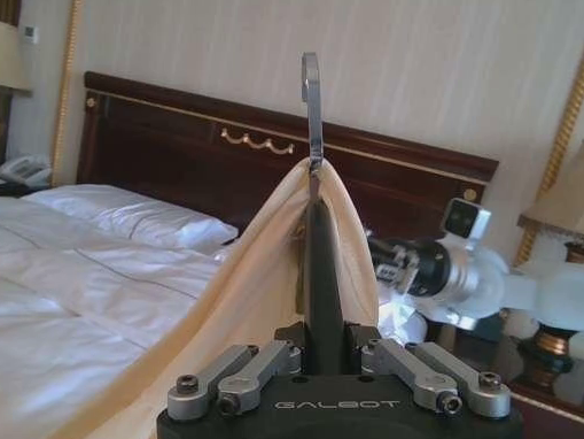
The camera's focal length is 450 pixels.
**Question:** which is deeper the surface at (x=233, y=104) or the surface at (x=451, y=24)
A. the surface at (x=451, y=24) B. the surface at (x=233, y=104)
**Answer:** B

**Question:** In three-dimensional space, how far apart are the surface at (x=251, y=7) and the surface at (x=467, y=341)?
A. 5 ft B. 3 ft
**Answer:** A

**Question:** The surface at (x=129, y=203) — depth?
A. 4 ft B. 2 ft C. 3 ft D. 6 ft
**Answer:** D

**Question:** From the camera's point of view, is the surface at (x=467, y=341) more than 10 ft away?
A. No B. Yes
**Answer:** A

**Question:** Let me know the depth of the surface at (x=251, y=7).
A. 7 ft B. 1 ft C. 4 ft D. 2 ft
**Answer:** A

